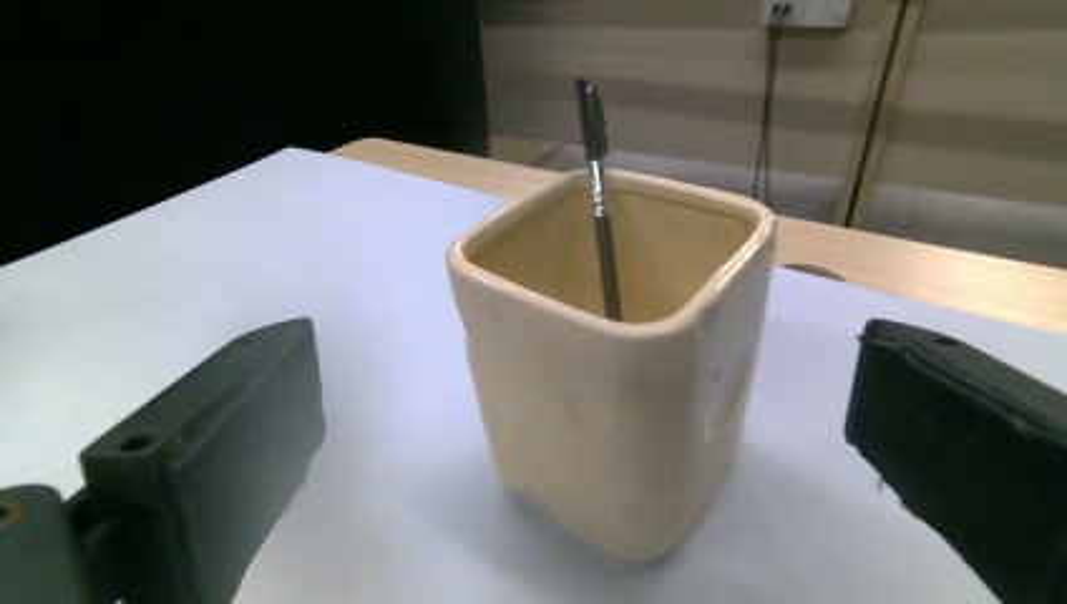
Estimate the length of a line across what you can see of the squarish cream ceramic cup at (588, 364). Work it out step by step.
Actual span ≈ 12.7 cm
Endpoints: (556, 518), (630, 173)
Span in the image = √((630 - 556)² + (518 - 173)²) = 353 px
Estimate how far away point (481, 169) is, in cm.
55.3
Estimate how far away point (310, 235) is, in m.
0.429
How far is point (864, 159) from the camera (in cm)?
123.8
